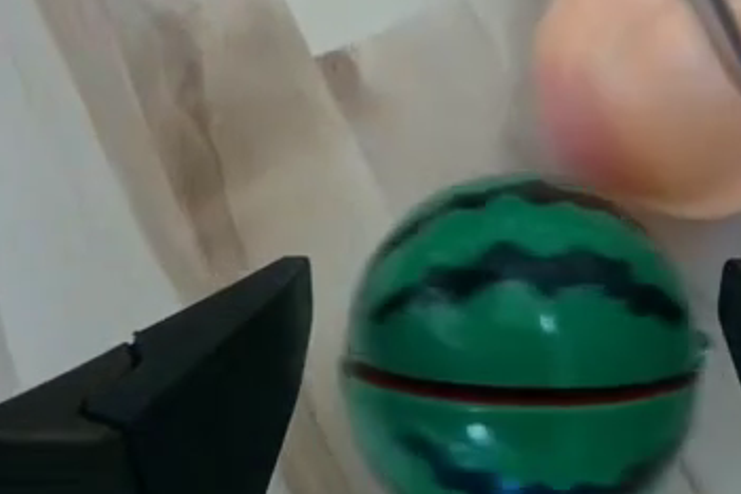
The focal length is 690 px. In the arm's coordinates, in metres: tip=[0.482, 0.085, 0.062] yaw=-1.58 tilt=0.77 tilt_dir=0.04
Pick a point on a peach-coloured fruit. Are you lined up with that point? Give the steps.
Peach-coloured fruit: at (663, 77)
Spot straight below the gripper: (520, 286)
Offset right in the picture ≈ 0.028 m
Offset up in the picture ≈ 0.040 m
Picture right, in the arm's axes = (cos(yaw), sin(yaw)) = (cos(-1.58), sin(-1.58)) = (-0.009, -1.000)
Picture up, in the arm's axes = (-sin(yaw), cos(yaw)) = (1.000, -0.009)
Move = offset right × picture right + offset up × picture up = 0.028 × (-0.009, -1.000) + 0.040 × (1.000, -0.009) = (0.040, -0.028) m
Goal = tip + move = (0.482, 0.085) + (0.040, -0.028) = (0.522, 0.057) m
Length of the move = √(0.040² + (-0.028)²) = 0.049 m
Lined up (within 0.02 m)? 0.049 ≥ 0.02, so no
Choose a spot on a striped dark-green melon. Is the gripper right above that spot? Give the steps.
Striped dark-green melon: at (514, 351)
Spot straight below the gripper: (520, 286)
Offset right in the picture ≈ -0.002 m
Offset up in the picture ≈ -0.012 m
Picture right, in the arm's axes = (cos(yaw), sin(yaw)) = (cos(-1.58), sin(-1.58)) = (-0.009, -1.000)
Picture up, in the arm's axes = (-sin(yaw), cos(yaw)) = (1.000, -0.009)
Move = offset right × picture right + offset up × picture up = -0.002 × (-0.009, -1.000) + (-0.012) × (1.000, -0.009) = (-0.012, 0.002) m
Goal = tip + move = (0.482, 0.085) + (-0.012, 0.002) = (0.470, 0.087) m
Length of the move = √((-0.012)² + 0.002²) = 0.012 m
Lined up (within 0.02 m)? 0.012 < 0.02, so yes
